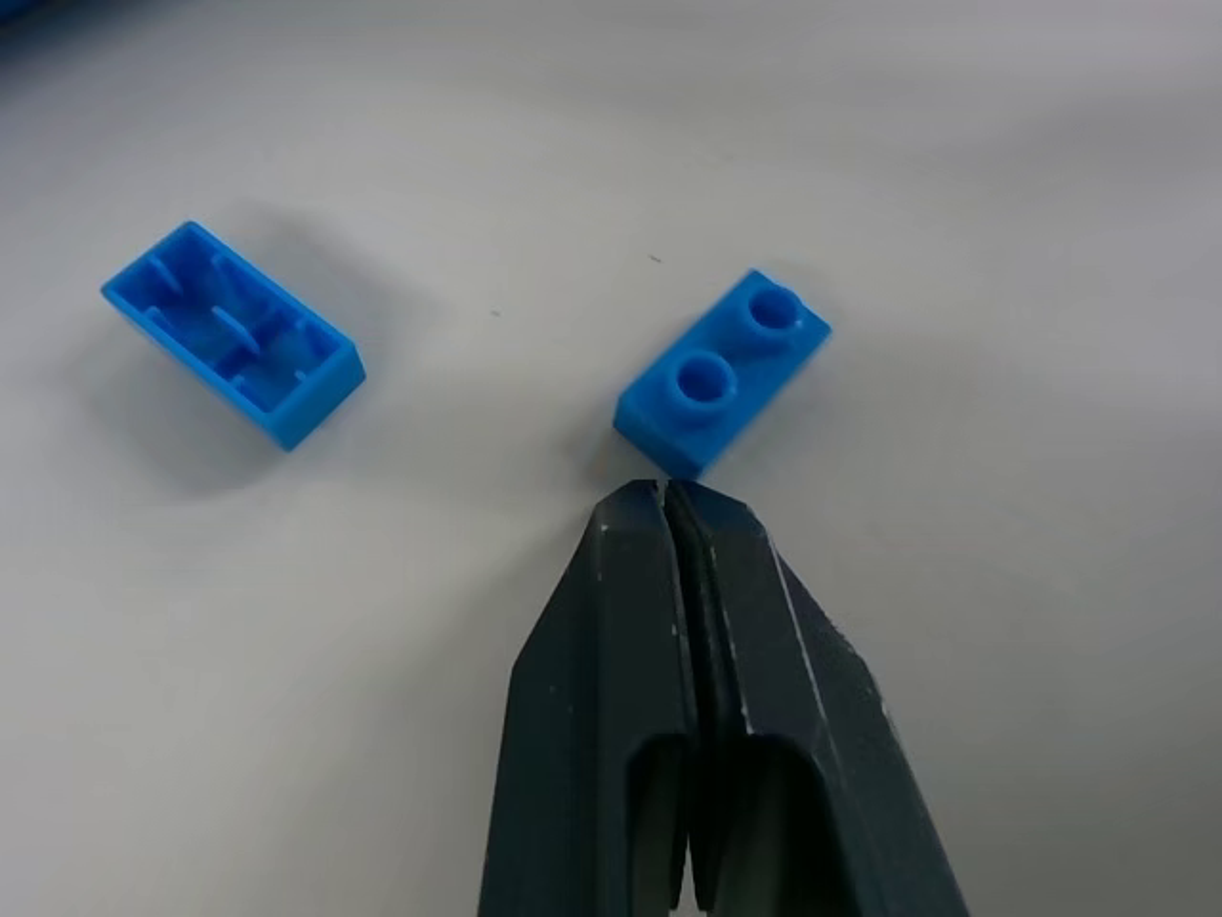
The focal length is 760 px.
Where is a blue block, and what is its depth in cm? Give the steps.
Position in the image: (193, 295)
Endpoints: (146, 252), (334, 408)
Apparent size = √((334 - 146)² + (408 - 252)²) = 244 px
Real size ≈ 3.3 cm
Depth = focal length × real size / apparent size = 760 × 3.3 / 244 = 10.3 cm
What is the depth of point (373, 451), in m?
0.109
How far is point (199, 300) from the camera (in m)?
0.110
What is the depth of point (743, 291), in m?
0.110
